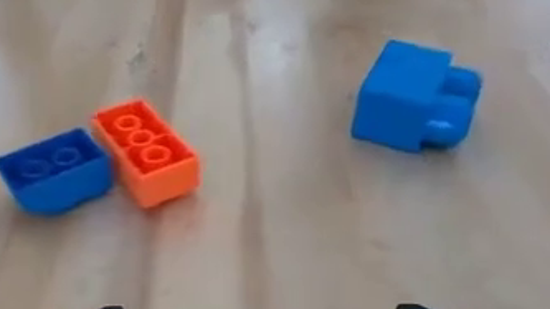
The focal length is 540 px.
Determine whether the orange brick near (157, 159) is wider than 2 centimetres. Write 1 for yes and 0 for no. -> 1
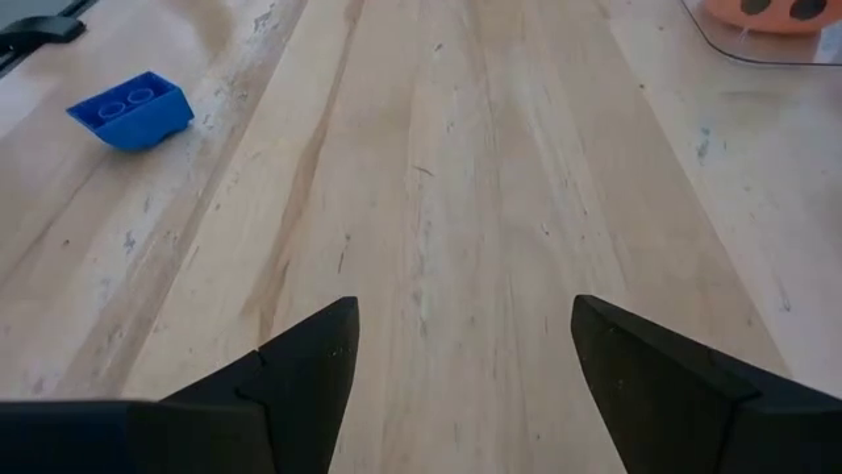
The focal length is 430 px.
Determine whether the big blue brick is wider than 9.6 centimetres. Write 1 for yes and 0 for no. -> 0
